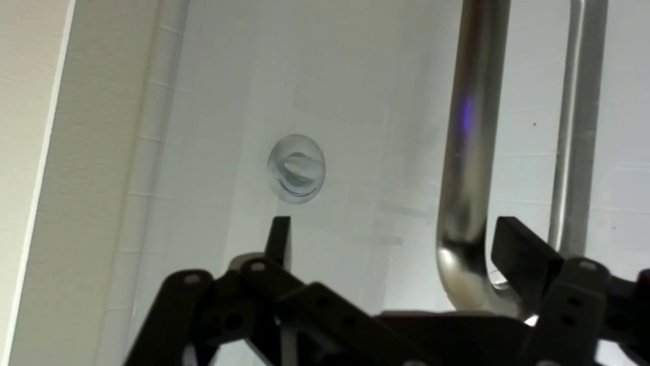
To pick up the round knob, how wide is it across?
Options: 15 cm | 32 cm
15 cm
depth of the round knob
Options: 28 cm | 15 cm | 50 cm | 90 cm
90 cm
